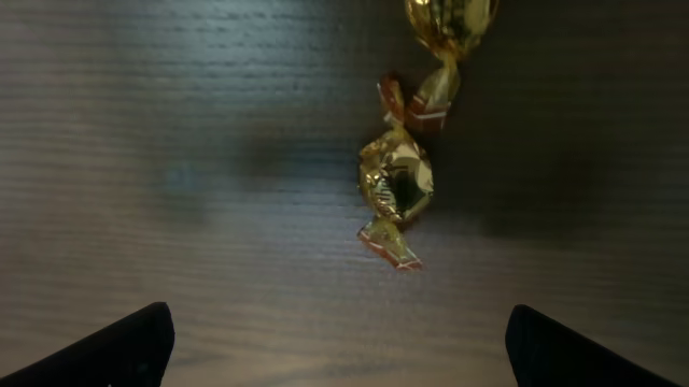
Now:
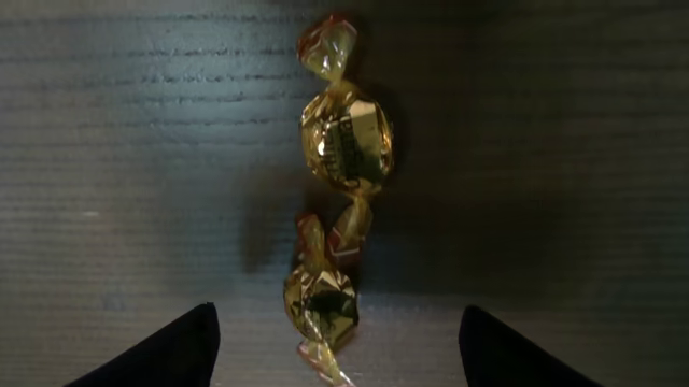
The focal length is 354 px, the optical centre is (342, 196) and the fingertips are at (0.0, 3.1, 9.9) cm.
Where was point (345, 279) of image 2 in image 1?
[423, 152]
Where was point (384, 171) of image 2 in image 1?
[486, 21]
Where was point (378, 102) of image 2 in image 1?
out of view
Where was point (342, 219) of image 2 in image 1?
[427, 84]
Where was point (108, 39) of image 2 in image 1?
out of view
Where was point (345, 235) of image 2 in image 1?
[433, 97]
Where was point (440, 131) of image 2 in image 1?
out of view
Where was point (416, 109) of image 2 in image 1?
out of view
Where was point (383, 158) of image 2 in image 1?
[490, 1]
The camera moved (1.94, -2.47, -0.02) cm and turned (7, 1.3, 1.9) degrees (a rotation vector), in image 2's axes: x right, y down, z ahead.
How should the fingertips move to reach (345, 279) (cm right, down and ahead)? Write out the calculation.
Match in image 1: (423, 152)
Lens distortion: small
Corrected for the turn = (423, 152) rotated by (-7, -1.3, -1.9) degrees = (413, 193)
Parallax in y = 193 - 279 = -86 px
Pixels from centre = 193 - 196 = -3 px
Depth = (focal length * move down - pixels from centre * move ahead) / parallax = (354 * (-2.47) - (-3) * (-0.02)) / (-86) = (-874.38 - 0.06) / (-86) = -874.44 / (-86) = 10.2 cm
Right of the camera = (x - centre x) * depth / focal length = (345 - 342) * 10.2 / 354 = 0.1 cm
Down from the camera = (y - centre y) * depth / focal length = (279 - 196) * 10.2 / 354 = 2.4 cm
Offset = (right, down, depth) - fingertips = (0.1, 2.4, 10.2) - (0.0, 3.1, 9.9) = (0.1, -0.7, 0.3) cm
Between the fingers? maybe
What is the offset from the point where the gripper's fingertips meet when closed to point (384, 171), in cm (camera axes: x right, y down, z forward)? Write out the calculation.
Match in image 1: (486, 21)
Lens distortion: small
Corrected for the turn = (486, 21) rotated by (-7, -1.3, -1.9) degrees = (465, 69)
Parallax in y = 69 - 171 = -102 px
Pixels from centre = 69 - 196 = -127 px
Depth = (focal length * move down - pixels from centre * move ahead) / parallax = (354 * (-2.47) - (-127) * (-0.02)) / (-102) = (-874.38 - 2.54) / (-102) = -876.92 / (-102) = 8.6 cm
Right of the camera = (x - centre x) * depth / focal length = (384 - 342) * 8.6 / 354 = 1.0 cm
Down from the camera = (y - centre y) * depth / focal length = (171 - 196) * 8.6 / 354 = -0.6 cm
Offset = (right, down, depth) - fingertips = (1.0, -0.6, 8.6) - (0.0, 3.1, 9.9) = (1.0, -3.7, -1.3) cm
Between the fingers? no
